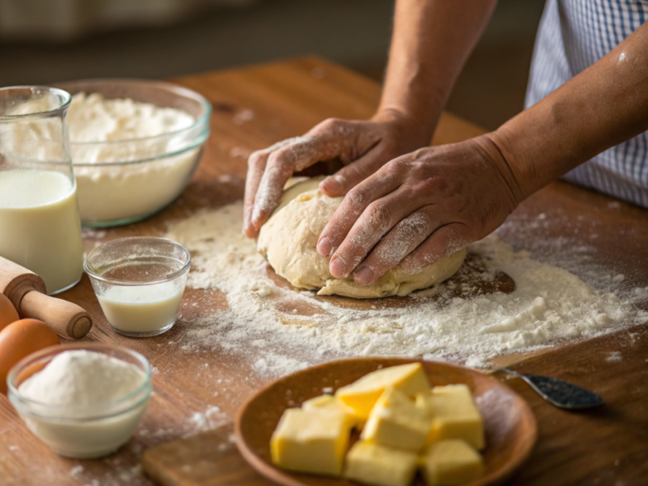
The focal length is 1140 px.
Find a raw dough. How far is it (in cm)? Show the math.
Position in the image: (313, 268)
Endpoints: (265, 225), (436, 284)
Apparent size = √((436 − 265)² + (284 − 225)²) = 181 px
Actual size ≈ 16.0 cm
Depth = focal length × actual size / apparent size = 1140 × 16.0 / 181 = 100.8 cm
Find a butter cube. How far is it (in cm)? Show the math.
Position in the image: (378, 385)
Endpoints: (339, 399), (425, 372)
Apparent size = √((425 − 339)² + (399 − 372)²) = 90 px
Actual size ≈ 6.1 cm
Depth = focal length × actual size / apparent size = 1140 × 6.1 / 90 = 77.3 cm
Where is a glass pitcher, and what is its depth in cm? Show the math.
Position in the image: (24, 181)
Endpoints: (4, 87), (49, 293)
Apparent size = √((49 − 4)² + (293 − 87)²) = 211 px
Actual size ≈ 17.9 cm
Depth = focal length × actual size / apparent size = 1140 × 17.9 / 211 = 96.7 cm
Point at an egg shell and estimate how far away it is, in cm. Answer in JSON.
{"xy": [15, 349], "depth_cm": 82.9}
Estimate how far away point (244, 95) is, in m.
1.472
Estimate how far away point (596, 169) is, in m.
1.163
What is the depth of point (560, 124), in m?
0.977
